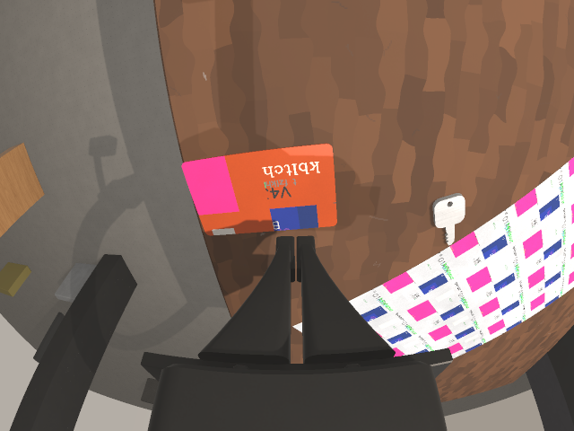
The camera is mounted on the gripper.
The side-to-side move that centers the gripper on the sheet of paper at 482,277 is 16.2cm right.
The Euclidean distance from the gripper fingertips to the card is 3.7cm.
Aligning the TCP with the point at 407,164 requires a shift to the right.
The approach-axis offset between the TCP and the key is 2.3cm.
